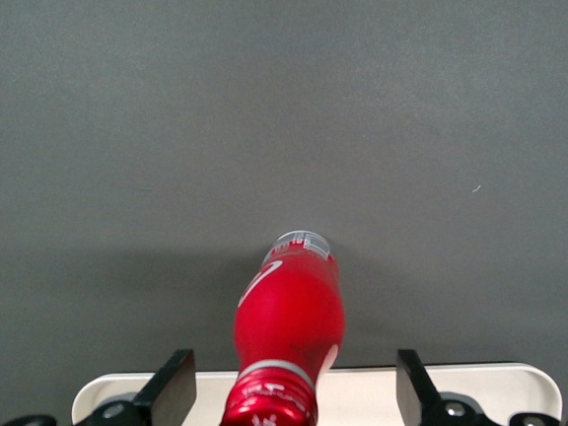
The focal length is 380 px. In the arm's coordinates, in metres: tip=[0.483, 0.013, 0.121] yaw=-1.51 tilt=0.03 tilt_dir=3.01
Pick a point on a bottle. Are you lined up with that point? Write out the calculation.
Bottle: pixel (289, 324)
Going straight down, the gripper lands at: (303, 275)
Gap right in the picture: about 0.001 m
Gap up in the picture: about 0.023 m (as if seen from straight overhead; perspective puts the point's pixel below the landing spot)
Picture right, in the arm's axes = (cos(yaw), sin(yaw)) = (cos(-1.51), sin(-1.51)) = (0.061, -0.998)
Picture up, in the arm's axes = (-sin(yaw), cos(yaw)) = (0.998, 0.061)
Move = gap right * picture right + gap up * picture up = 0.001 * (0.061, -0.998) + 0.023 * (0.998, 0.061) = (0.023, 0.000) m
Target = tip + move = (0.483, 0.013) + (0.023, 0.000) = (0.506, 0.013) m
Distance to move = sqrt(0.023^2 + 0.000^2) = 0.023 m
Lined up (within 0.02 m)? 0.023 >= 0.02, so no
